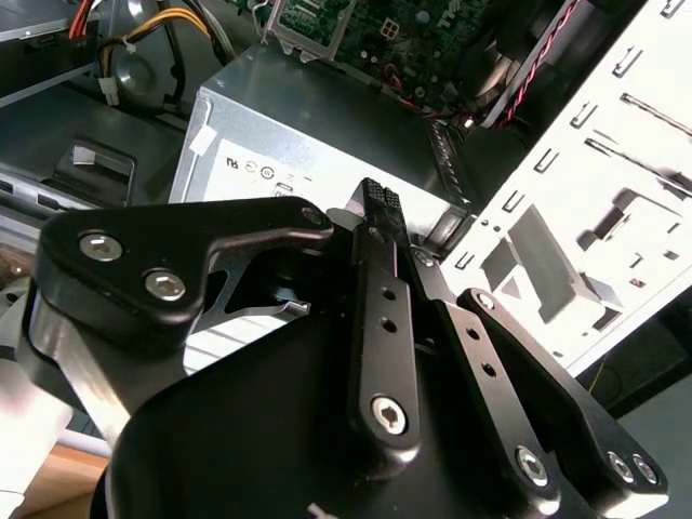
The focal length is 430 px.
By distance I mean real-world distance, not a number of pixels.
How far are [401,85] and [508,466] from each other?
0.294 meters

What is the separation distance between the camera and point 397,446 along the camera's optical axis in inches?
2.42

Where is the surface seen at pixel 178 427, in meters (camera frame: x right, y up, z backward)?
(-0.022, -0.023, -0.058)

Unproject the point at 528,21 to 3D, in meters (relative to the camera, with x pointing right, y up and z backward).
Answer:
(0.081, 0.105, -0.188)

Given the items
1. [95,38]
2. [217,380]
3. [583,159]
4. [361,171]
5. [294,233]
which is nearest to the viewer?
[217,380]

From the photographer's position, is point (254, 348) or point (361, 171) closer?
point (254, 348)

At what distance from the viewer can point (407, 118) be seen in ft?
0.990

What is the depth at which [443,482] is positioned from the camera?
6.8 cm

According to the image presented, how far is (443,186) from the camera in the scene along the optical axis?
0.226 metres

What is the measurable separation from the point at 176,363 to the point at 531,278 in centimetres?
29.4

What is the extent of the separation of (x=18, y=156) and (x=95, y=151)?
96 mm

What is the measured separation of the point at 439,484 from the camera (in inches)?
2.65

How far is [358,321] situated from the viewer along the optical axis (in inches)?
3.31

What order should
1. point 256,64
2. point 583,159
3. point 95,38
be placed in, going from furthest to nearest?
point 583,159
point 95,38
point 256,64

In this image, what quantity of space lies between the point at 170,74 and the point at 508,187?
271 mm

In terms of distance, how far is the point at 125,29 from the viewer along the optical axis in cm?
30.6

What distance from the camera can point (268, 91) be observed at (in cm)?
21.6

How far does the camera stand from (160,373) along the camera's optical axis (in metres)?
0.072

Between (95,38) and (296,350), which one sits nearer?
(296,350)

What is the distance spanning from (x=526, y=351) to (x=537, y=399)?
0.012 meters

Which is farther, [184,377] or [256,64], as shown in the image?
[256,64]

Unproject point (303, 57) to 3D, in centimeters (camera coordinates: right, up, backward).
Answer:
(-2.7, 13.0, -27.8)

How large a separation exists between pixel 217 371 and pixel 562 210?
0.384 m
